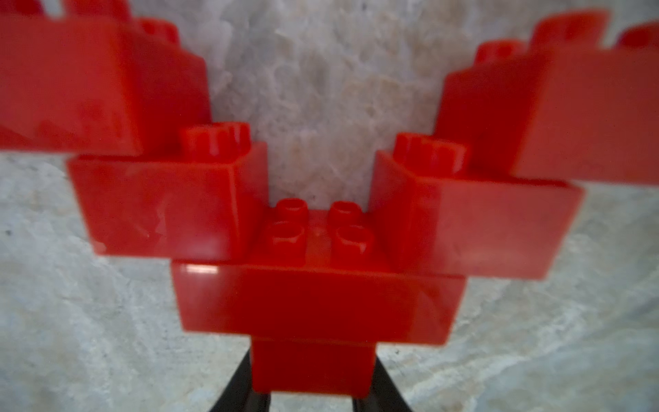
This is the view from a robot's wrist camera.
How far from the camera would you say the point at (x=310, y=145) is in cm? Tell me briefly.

Maybe 7.2cm.

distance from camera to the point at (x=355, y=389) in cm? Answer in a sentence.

The point at (x=355, y=389) sits about 6.3cm away.

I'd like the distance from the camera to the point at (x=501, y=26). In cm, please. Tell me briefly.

Around 6.1cm.

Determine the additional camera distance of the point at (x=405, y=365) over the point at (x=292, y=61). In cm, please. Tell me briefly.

4.0cm.

